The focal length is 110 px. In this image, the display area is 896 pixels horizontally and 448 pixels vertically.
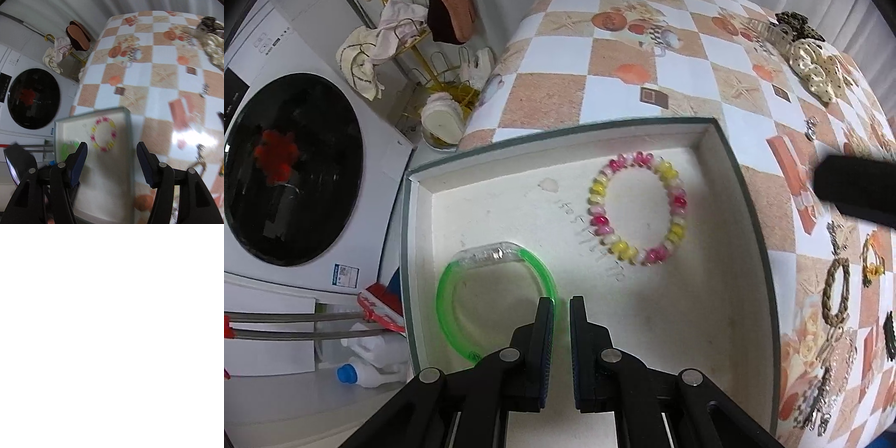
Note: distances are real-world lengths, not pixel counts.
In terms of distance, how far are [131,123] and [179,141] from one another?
103 mm

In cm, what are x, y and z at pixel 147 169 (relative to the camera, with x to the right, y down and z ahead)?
(3.0, 4.7, 7.5)

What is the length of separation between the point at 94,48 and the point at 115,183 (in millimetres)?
404

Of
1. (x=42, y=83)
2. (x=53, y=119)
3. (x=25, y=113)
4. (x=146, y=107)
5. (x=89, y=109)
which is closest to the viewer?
(x=146, y=107)

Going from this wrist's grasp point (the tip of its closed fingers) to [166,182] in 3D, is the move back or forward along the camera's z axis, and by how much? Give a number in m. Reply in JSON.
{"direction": "back", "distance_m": 0.076}

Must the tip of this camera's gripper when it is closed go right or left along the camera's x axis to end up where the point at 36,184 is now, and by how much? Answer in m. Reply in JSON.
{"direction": "left", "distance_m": 0.054}

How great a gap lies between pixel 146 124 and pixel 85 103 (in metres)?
0.165

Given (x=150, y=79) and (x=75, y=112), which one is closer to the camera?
(x=150, y=79)

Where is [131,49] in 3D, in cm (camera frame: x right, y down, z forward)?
(5.3, -17.5, 25.5)

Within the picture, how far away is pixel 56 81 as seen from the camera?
82.6 cm

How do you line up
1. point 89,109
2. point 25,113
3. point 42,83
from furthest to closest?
1. point 42,83
2. point 25,113
3. point 89,109

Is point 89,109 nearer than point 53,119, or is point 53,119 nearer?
point 89,109

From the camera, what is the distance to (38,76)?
2.164ft

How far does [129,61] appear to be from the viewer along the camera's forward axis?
246 mm

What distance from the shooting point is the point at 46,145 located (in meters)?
0.635

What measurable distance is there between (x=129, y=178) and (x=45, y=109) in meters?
0.847

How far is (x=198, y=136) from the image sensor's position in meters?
0.144

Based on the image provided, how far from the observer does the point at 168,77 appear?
195 mm

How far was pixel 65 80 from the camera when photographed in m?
0.915

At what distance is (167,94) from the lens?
190mm

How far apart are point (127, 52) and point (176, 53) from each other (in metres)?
0.132

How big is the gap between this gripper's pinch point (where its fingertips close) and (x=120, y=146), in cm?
8.3

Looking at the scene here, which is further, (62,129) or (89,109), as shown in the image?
(62,129)

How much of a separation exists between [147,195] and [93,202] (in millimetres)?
140

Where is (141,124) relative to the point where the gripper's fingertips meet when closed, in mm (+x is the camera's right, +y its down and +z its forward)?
(56, -18, 75)

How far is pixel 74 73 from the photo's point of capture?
1232mm

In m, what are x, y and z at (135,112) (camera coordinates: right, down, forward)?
(0.048, 0.001, 0.213)
